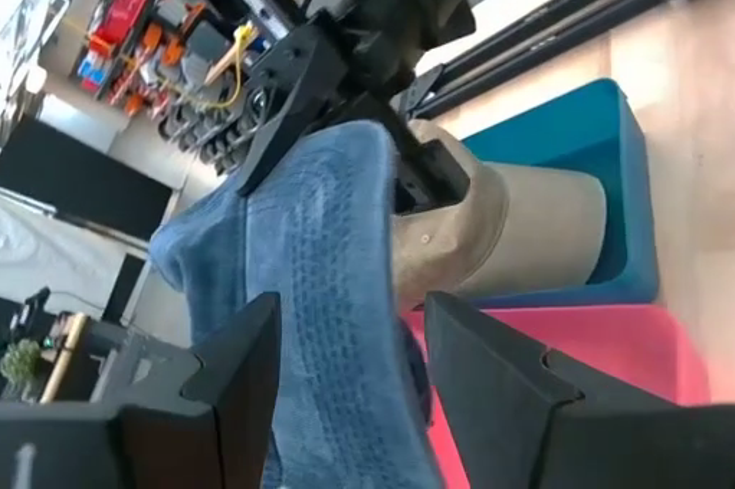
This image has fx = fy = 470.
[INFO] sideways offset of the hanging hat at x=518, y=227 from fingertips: 146 mm to the right
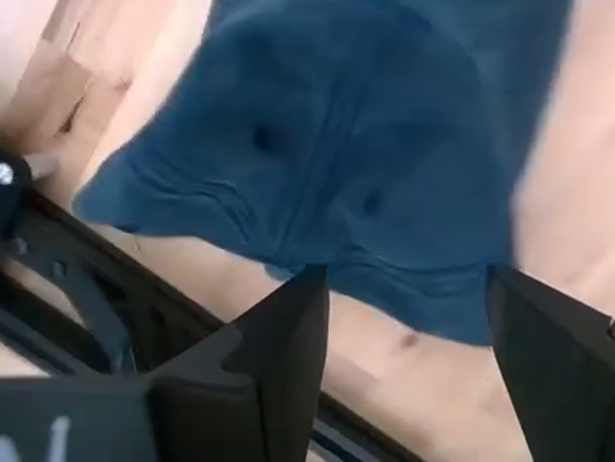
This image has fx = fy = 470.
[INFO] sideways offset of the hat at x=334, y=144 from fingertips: 24 mm to the left
